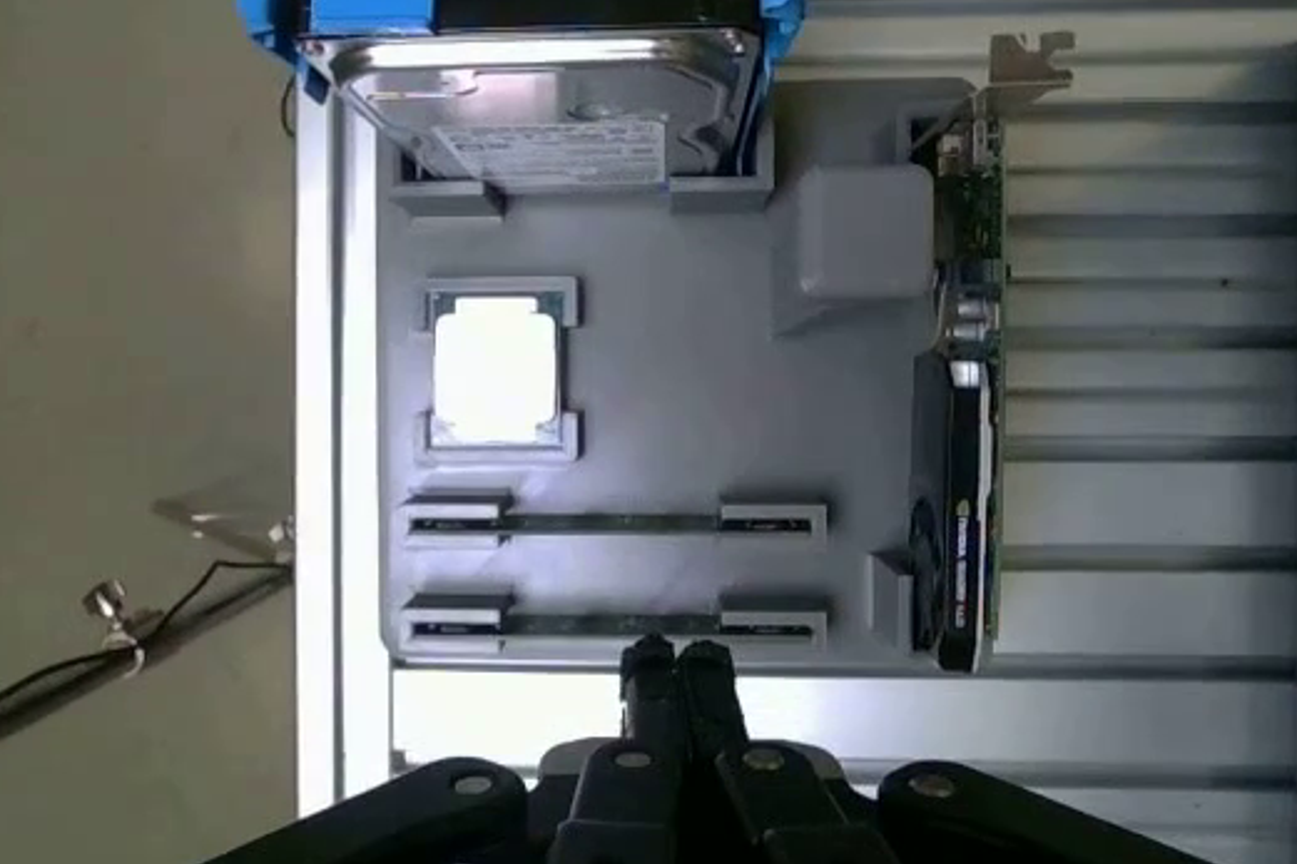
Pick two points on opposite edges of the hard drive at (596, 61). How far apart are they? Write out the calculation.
Actual span ~ 11.1 cm
Opposite edges: (296, 67), (781, 58)
Span in the image = sqrt((781 - 296)**2 + (67 - 58)**2) = 485 px
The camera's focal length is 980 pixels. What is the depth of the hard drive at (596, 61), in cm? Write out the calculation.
Depth = focal length * actual span / span in the image = 980 * 11.1 / 485 = 22.4 cm
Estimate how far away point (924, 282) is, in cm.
20.9
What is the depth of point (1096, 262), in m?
0.35
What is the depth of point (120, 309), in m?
1.27
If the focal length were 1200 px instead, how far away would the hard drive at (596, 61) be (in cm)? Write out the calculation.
Depth = focal length * actual span / span in the image = 1200 * 11.1 / 485 = 27.5 cm
